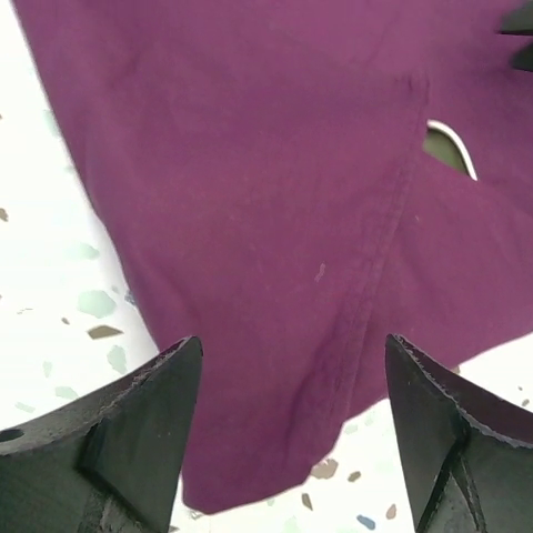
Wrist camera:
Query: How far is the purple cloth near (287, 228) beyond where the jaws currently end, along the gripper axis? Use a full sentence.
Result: Along the gripper's pointing direction, the purple cloth near (287, 228) lies ahead of the fingertips by 0.107 metres.
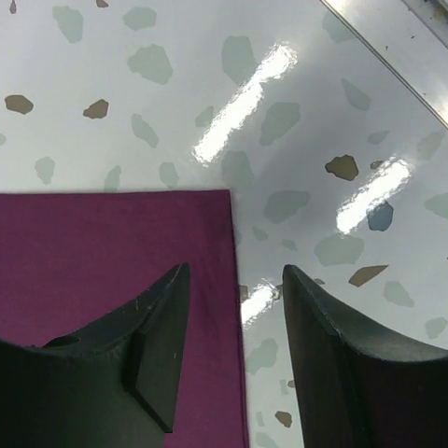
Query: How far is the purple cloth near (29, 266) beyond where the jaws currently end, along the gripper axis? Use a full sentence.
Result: Along the gripper's pointing direction, the purple cloth near (29, 266) lies ahead of the fingertips by 0.028 metres.
